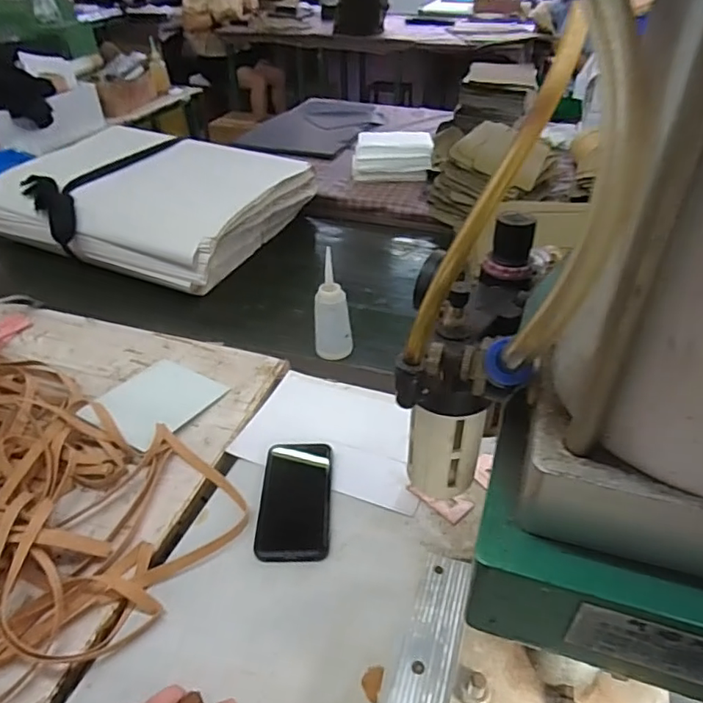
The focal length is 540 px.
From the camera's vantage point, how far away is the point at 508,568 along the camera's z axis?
0.580 feet

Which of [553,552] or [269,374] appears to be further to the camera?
[269,374]

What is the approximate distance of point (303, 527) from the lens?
55.4 centimetres

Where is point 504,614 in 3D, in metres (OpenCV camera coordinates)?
(0.056, 0.096, 0.193)

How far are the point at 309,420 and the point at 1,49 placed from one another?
4.871 feet

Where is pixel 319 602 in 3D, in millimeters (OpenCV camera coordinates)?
(-30, 235, 497)

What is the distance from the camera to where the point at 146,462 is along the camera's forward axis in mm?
616

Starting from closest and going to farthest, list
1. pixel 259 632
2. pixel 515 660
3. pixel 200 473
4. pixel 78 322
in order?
pixel 515 660, pixel 259 632, pixel 200 473, pixel 78 322

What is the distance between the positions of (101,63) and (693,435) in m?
2.076

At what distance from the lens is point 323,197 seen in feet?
4.104

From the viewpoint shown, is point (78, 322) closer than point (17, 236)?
Yes

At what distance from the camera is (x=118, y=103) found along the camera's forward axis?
1.836 meters

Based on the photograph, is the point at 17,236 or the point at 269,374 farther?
the point at 17,236

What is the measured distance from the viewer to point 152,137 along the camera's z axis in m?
1.210

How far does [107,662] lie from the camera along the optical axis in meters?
0.461

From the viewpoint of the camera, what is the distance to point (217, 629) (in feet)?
1.561

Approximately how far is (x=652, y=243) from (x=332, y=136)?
1652 mm

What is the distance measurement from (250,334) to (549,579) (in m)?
0.739

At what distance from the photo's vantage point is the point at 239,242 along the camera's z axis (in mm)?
999

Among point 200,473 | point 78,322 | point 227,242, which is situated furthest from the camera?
point 227,242

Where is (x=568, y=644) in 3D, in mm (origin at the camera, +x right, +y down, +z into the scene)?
(77, 104, 187)

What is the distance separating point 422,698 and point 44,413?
1.805 ft

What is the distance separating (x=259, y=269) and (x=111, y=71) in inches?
48.61
